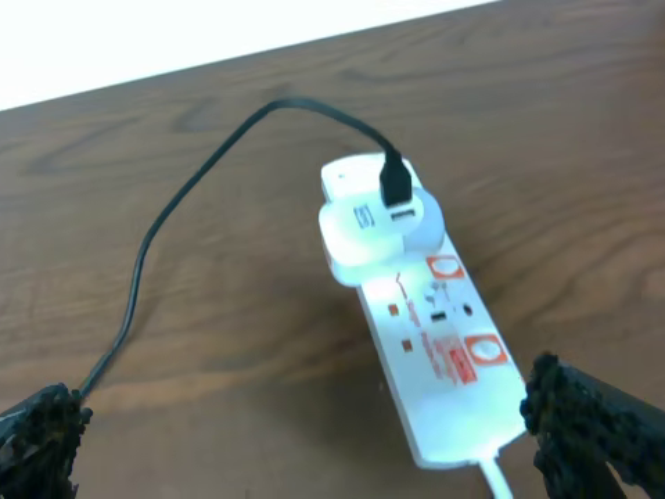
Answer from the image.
**Check whether the distance from the camera to the spot at <51, 228> exceeds 18 cm. Answer yes or no.**
Yes

**Guess how far the spot at <327, 158> is from the lens. Measure in centimeters.**
37.3 cm

**How far off is the spot at <599, 417> from whoever took this picture, in centimeters?**
7.6 cm

**Which is farther out, the spot at <9, 265> or the spot at <499, 394>?**
The spot at <9, 265>

